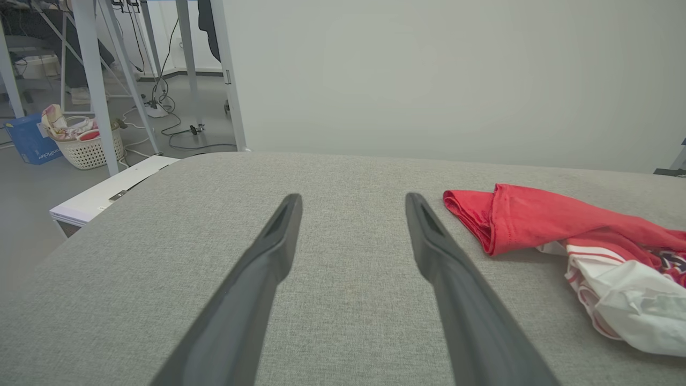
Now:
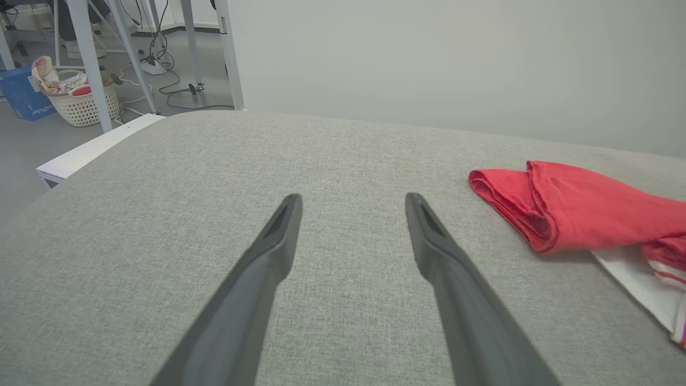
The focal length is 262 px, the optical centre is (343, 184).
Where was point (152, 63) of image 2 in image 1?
[154, 107]
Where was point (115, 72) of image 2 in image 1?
[119, 117]
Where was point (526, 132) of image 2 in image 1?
[503, 157]
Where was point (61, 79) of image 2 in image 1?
[69, 125]
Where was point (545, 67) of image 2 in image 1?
[512, 101]
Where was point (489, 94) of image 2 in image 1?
[465, 126]
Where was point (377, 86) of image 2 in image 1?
[366, 123]
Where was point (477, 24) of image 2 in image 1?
[448, 69]
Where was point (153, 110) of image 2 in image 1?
[156, 151]
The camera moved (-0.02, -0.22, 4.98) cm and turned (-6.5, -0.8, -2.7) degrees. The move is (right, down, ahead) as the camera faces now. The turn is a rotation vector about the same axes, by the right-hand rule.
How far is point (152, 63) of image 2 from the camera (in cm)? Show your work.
In image 1: (154, 107)
Lens distortion: small
Corrected for the turn = (154, 107) rotated by (6.5, 0.8, 2.7) degrees = (156, 65)
Disparity in x = 156 − 152 = 4 px, too small to triangulate
Depth ≈ 162.3 cm
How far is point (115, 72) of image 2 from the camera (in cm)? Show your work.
In image 1: (119, 117)
Lens distortion: too large to triangulate
Depth ≈ 155.3 cm
